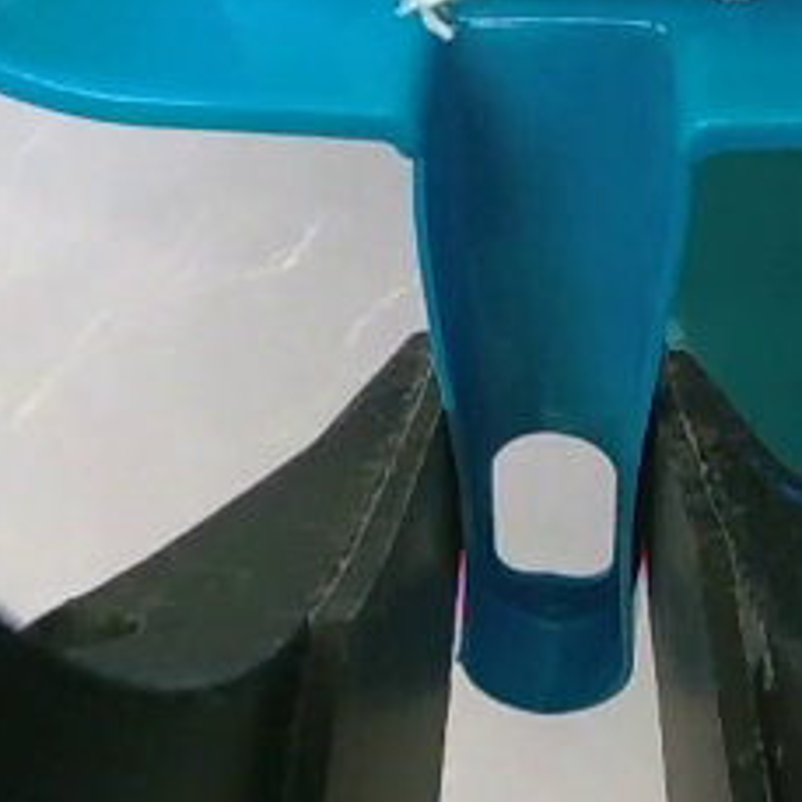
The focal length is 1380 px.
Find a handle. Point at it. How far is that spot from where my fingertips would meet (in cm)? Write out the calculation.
Where the fingertips would meet: at (555, 365), depth ≈ 14.9 cm
Handle: at (551, 397), depth ≈ 12.3 cm
Forward = object depth - fingertip depth = 12.3 - 14.9 = -2.6 cm
Right of the fingertips ≈ 0.0 cm
Down from the fingertips ≈ 0.0 cm
Total distance = √(forward² + right² + down²) = √((-2.6)² + 0.0² + 0.0²) = 2.6 cm
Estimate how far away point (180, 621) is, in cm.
7.2
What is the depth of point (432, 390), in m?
0.120
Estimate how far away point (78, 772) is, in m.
0.043
